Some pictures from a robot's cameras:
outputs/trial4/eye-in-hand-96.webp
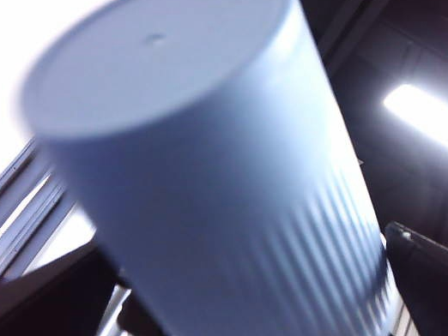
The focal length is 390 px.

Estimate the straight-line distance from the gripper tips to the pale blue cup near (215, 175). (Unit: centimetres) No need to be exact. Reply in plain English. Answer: Distance from the fingertips to the pale blue cup near (215, 175): 6 cm.
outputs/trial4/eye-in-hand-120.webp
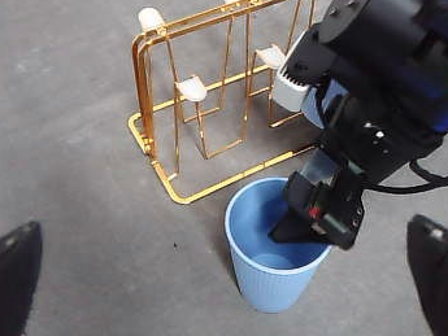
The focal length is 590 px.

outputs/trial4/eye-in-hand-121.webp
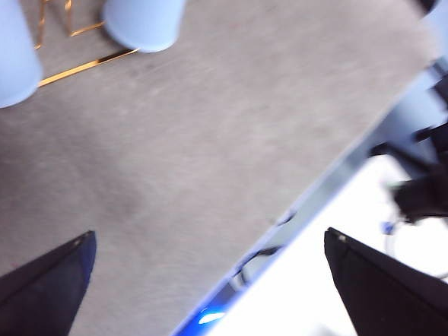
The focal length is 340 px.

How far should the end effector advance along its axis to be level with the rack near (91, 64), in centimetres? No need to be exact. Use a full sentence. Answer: Along the tool axis, the rack near (91, 64) sits beyond the tool tip by 30 cm.
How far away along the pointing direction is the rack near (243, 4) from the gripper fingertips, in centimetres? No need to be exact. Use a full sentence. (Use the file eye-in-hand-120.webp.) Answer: The remaining forward travel before the fingers are even with the rack near (243, 4) is 40 cm.
